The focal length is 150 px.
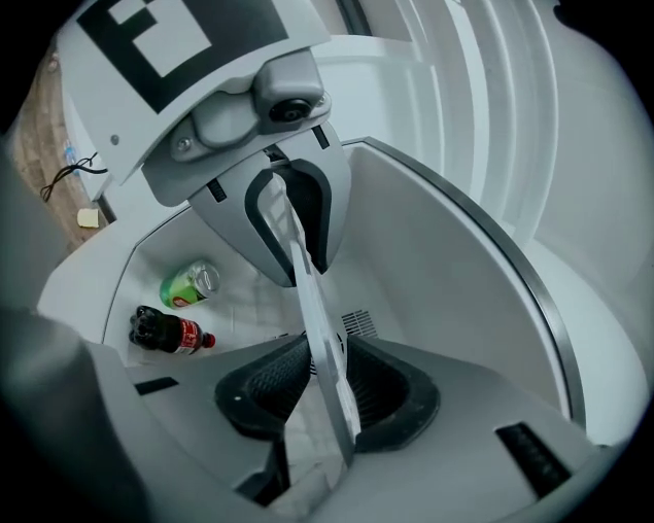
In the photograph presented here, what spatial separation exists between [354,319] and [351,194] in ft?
0.680

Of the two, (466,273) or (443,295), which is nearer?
(466,273)

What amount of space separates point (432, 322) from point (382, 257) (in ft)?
0.378

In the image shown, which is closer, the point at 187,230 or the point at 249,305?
the point at 187,230

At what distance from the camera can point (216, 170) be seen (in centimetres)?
7.3

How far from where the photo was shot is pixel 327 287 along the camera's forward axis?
30.0cm

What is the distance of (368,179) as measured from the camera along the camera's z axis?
0.608 feet

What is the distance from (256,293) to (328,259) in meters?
0.250

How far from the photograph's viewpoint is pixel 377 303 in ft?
0.873

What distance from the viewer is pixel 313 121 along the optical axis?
83mm

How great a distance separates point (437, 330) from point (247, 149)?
0.769 feet

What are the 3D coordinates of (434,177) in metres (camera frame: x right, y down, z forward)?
(0.093, -0.072, 0.109)

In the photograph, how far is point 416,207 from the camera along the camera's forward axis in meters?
0.124

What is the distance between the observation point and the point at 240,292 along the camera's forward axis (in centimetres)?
32.4

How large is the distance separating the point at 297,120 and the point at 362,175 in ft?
0.446

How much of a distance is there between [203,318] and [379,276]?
402 mm

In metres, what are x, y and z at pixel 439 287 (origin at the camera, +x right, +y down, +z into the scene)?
(0.104, 0.024, 0.125)

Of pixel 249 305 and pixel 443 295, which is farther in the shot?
pixel 249 305

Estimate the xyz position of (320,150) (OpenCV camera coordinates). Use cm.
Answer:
(-0.4, -7.9, 9.7)

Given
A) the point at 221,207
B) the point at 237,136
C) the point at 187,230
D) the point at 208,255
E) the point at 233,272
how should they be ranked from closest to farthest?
the point at 237,136
the point at 221,207
the point at 187,230
the point at 208,255
the point at 233,272

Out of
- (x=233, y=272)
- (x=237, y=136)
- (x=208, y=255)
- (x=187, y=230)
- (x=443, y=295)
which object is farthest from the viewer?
(x=233, y=272)

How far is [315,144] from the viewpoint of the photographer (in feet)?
0.309

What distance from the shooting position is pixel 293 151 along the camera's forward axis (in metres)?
0.091
